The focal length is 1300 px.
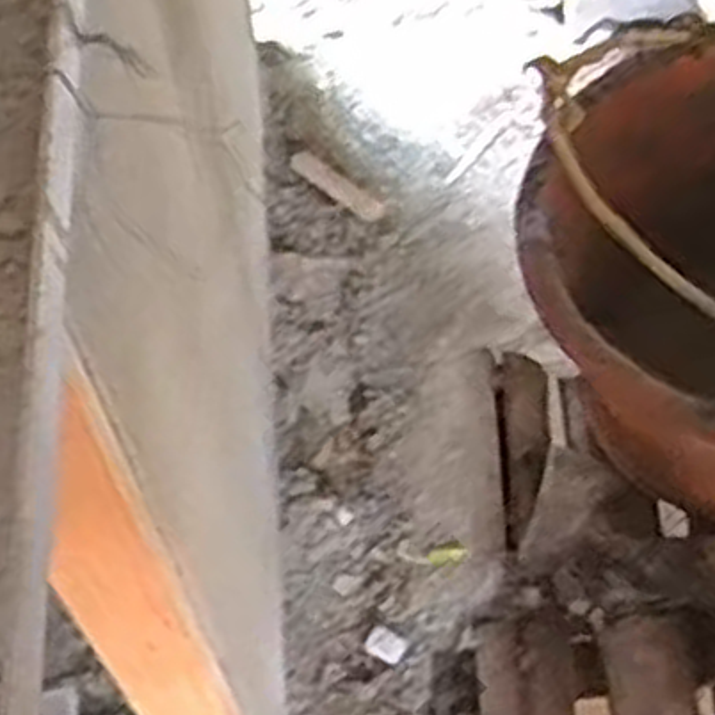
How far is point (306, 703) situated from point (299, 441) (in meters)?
0.550

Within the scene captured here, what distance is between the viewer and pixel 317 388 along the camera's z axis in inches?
111.61

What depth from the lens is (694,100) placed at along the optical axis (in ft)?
2.563

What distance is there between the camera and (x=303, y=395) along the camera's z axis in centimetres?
281.6

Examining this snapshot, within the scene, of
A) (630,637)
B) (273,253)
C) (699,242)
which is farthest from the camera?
(273,253)

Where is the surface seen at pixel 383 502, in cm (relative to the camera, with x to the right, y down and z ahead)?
(5.6, 30.3, 272.1)

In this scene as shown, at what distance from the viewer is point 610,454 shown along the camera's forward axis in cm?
80.8

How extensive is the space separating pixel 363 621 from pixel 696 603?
73.69 inches

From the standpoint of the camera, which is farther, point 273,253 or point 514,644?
point 273,253

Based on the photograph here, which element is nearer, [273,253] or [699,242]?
[699,242]

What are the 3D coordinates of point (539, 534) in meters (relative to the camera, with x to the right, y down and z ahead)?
(0.110, 0.107, 0.775)

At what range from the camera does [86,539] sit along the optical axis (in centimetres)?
128.5

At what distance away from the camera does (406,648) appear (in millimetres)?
2547

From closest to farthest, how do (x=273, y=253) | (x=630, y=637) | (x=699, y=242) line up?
(x=630, y=637)
(x=699, y=242)
(x=273, y=253)

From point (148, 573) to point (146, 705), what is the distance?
0.348m

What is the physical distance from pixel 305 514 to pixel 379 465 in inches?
8.04

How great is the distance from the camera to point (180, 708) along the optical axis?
1657 millimetres

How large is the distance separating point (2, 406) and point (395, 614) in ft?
6.387

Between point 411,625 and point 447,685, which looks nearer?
point 447,685

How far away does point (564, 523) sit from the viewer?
30.32 inches

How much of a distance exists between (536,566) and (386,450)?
201.6 cm

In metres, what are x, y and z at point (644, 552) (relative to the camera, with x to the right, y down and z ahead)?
(0.170, 0.115, 0.755)

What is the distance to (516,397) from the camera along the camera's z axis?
0.849m
